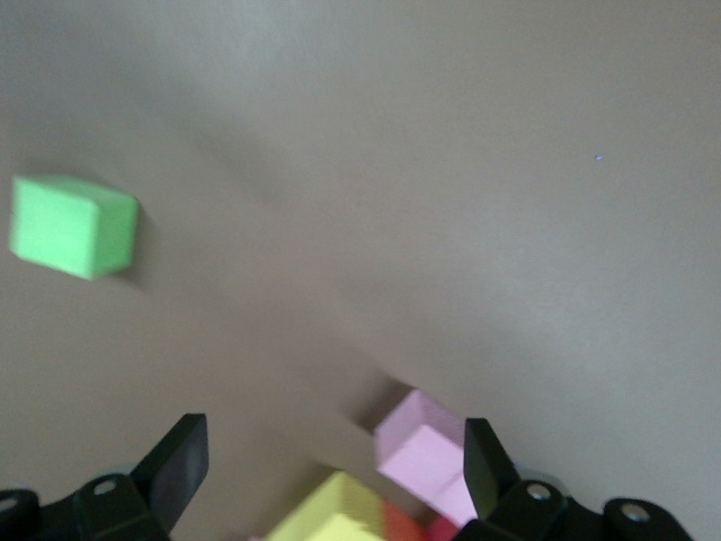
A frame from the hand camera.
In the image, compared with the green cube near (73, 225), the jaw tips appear lower.
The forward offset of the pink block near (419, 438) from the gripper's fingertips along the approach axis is 8 in.
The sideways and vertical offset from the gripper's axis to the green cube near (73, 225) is 8 in left and 3 in up.
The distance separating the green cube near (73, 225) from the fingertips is 11 in.
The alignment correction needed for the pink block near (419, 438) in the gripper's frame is 2 in right and 4 in down.
